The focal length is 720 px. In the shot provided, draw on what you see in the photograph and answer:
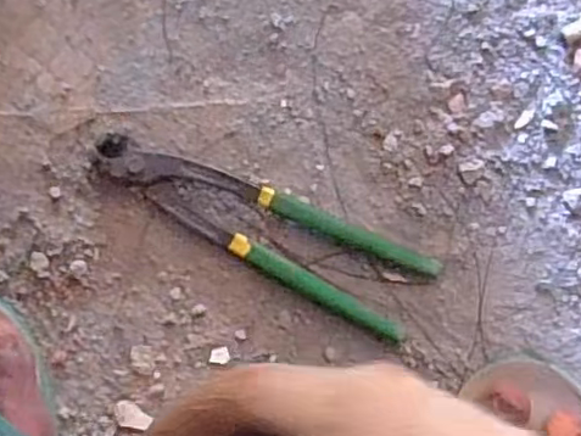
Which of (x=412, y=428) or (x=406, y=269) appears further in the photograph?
(x=406, y=269)

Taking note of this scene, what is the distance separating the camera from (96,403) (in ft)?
1.55

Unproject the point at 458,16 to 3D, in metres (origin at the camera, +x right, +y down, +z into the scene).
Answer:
(0.103, -0.124, 0.440)

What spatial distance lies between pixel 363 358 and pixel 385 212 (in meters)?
0.10

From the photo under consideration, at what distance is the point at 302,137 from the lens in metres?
0.45

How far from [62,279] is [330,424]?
0.25 meters

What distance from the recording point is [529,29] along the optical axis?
0.44 meters

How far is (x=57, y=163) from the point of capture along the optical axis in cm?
45.2

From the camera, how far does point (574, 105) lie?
0.45 metres

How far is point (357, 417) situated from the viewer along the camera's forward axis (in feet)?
0.89

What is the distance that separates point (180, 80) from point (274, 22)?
0.222ft

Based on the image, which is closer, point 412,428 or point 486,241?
point 412,428

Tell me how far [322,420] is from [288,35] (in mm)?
254

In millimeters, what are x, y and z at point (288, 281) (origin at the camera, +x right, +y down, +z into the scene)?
(-1, 41, 469)

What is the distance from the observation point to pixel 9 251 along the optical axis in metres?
0.46

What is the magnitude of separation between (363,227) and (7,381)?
0.23 meters

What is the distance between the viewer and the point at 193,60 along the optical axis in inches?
17.53

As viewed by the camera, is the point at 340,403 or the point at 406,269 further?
the point at 406,269

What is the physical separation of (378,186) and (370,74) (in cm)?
7.0

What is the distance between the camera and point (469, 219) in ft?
1.51

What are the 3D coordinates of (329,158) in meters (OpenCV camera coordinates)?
(0.025, -0.037, 0.453)
